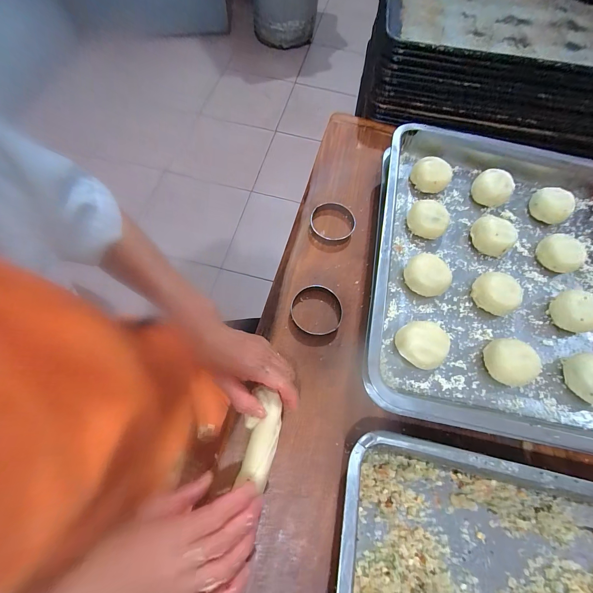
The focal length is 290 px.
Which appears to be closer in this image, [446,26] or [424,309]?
[424,309]

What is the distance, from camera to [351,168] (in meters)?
0.481

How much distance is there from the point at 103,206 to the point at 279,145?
4.647 feet

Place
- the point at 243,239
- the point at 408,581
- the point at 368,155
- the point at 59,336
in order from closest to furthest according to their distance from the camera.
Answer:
1. the point at 59,336
2. the point at 408,581
3. the point at 368,155
4. the point at 243,239

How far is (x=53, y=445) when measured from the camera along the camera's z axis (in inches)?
7.79

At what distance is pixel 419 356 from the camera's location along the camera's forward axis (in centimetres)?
30.7

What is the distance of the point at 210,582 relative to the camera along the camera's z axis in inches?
8.85

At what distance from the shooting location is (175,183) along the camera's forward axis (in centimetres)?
132.2

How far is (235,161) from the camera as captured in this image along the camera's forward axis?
1.409 meters

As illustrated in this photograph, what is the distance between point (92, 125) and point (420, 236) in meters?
1.451

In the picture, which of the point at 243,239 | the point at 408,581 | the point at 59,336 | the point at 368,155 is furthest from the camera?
the point at 243,239

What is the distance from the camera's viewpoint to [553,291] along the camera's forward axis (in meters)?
0.380

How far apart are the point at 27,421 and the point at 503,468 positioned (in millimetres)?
395

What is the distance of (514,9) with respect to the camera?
56.3 centimetres

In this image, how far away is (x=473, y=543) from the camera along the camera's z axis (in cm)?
29.1

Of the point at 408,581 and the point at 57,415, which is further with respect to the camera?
the point at 408,581

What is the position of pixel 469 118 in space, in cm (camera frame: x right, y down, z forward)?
(30.7, -31.6, 50.6)

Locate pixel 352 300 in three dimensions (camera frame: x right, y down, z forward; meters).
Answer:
(0.077, 0.005, 0.387)

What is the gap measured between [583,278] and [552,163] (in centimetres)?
17.1

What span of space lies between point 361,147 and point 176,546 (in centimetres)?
58.4

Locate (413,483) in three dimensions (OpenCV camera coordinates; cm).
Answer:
(12.5, 20.0, 30.5)

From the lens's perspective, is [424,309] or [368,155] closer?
[424,309]

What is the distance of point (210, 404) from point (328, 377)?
20.8 cm
